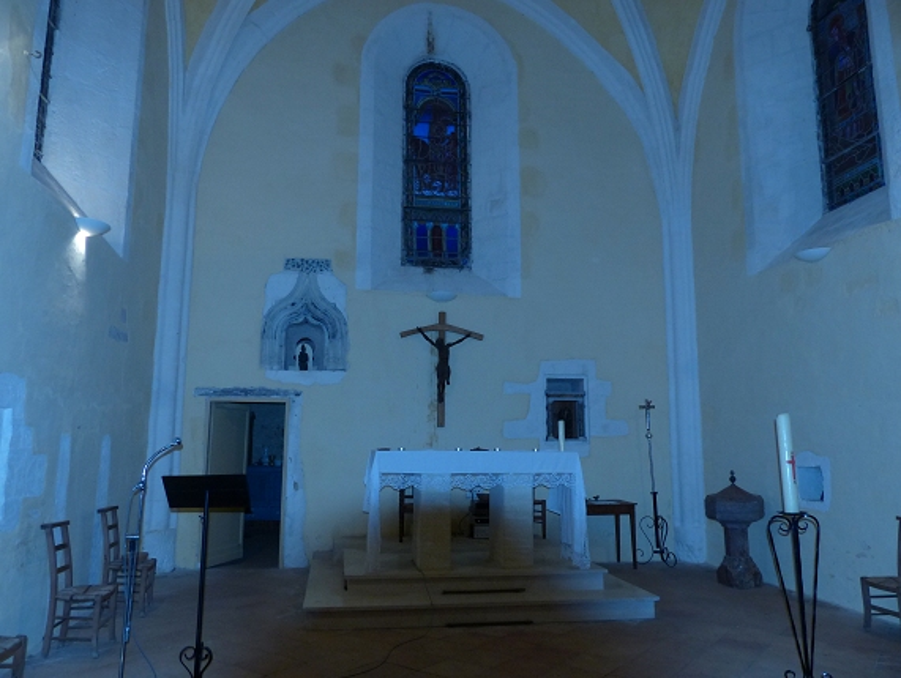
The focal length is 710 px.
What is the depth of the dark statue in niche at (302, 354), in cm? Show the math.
Endpoints: (305, 337), (302, 371)
Real size ≈ 38.4 cm
Size in the image = √((305 − 302)² + (371 − 337)²) = 34 px
Depth = focal length × real size ÷ size in the image = 710 × 38.4 ÷ 34 = 801.9 cm
